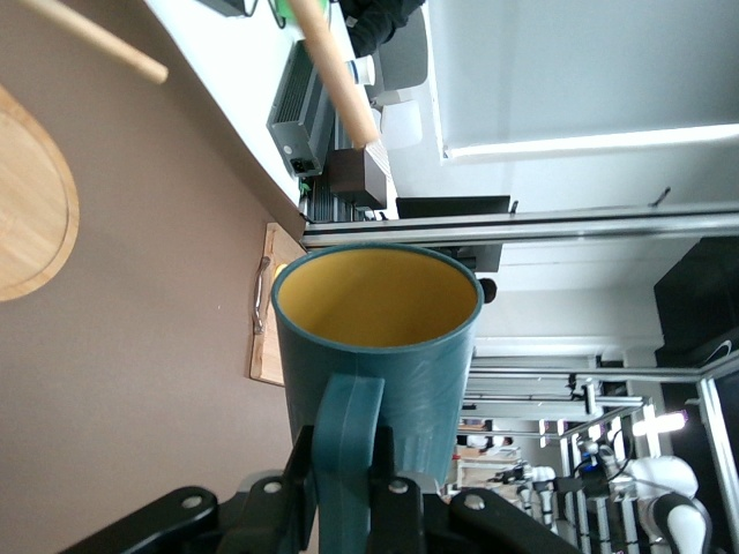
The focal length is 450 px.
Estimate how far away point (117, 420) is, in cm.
38.3
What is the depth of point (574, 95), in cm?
252.2
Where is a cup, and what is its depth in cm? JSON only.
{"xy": [375, 317], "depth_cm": 20.5}
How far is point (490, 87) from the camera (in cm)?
252.2
